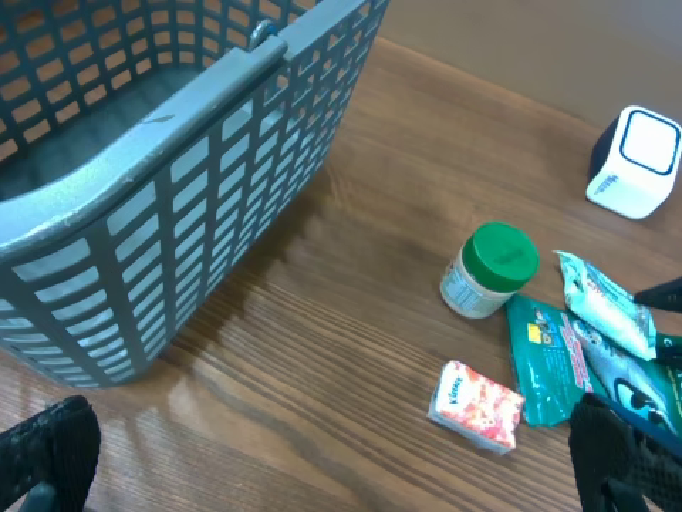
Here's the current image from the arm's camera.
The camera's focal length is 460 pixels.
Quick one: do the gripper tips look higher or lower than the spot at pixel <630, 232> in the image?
lower
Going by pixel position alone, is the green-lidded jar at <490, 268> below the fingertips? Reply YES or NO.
NO
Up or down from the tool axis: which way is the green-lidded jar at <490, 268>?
down
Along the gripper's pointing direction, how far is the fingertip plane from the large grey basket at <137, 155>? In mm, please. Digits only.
77
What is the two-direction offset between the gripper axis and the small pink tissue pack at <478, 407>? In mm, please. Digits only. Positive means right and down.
(121, 214)
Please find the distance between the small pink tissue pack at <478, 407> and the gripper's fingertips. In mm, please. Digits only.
332
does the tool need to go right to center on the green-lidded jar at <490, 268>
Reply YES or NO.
YES
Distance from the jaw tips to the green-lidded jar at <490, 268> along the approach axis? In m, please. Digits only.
0.292
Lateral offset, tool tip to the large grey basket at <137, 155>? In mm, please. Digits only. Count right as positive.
-64
